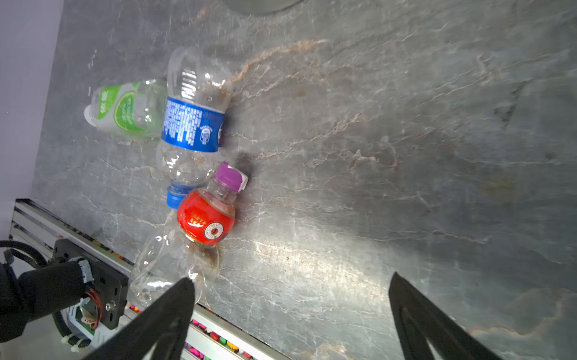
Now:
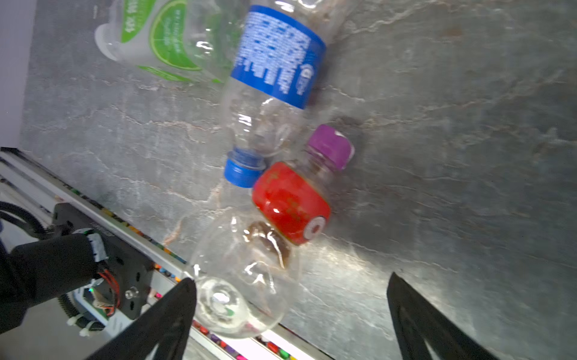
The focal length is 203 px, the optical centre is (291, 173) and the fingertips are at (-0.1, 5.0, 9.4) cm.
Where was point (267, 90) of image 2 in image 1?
[179, 145]
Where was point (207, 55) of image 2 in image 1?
[148, 124]
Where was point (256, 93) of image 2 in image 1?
[174, 147]
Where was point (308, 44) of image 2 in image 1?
[201, 115]
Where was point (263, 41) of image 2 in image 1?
[173, 116]
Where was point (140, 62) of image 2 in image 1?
[111, 130]
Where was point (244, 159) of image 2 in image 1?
[179, 190]
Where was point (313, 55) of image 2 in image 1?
[208, 120]
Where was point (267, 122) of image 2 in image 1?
[187, 164]
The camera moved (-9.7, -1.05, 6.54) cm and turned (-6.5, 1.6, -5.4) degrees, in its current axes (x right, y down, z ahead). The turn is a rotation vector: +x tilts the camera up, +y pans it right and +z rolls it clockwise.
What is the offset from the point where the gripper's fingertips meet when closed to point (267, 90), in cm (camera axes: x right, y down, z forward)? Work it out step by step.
Same point in image 1: (179, 145)
Lens distortion: small
Without the rotation = (179, 145) rotated by (6.5, -1.6, 5.4) degrees = (173, 109)
Shift in x = 173 - 267 = -94 px
Pixels from centre = 173 - 291 = -118 px
Depth = (focal length * move right - pixels from centre * move ahead) / shift = (203 * (-9.7) - (-118) * 6.54) / (-94) = (-1969.1 - (-771.72)) / (-94) = -1197.38 / (-94) = 12.7 cm
Right of the camera ~ -1.5 cm
Down from the camera ~ -4.9 cm
Offset = (right, down, depth) - fingertips = (-1.5, -4.9, 12.7) - (-0.1, 5.0, 9.4) = (-1.4, -9.9, 3.3) cm
Would closing now pinch that exact spot? no
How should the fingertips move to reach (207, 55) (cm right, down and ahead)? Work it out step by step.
Same point in image 1: (148, 124)
Lens distortion: small
Without the rotation = (148, 124) rotated by (6.5, -1.6, 5.4) degrees = (140, 83)
Shift in x = 140 - 207 = -67 px
Pixels from centre = 140 - 291 = -151 px
Depth = (focal length * move right - pixels from centre * move ahead) / shift = (203 * (-9.7) - (-151) * 6.54) / (-67) = (-1969.1 - (-987.54)) / (-67) = -981.56 / (-67) = 14.7 cm
Right of the camera ~ -6.1 cm
Down from the camera ~ -8.1 cm
Offset = (right, down, depth) - fingertips = (-6.1, -8.1, 14.7) - (-0.1, 5.0, 9.4) = (-6.0, -13.1, 5.3) cm
Would closing now pinch that exact spot? no
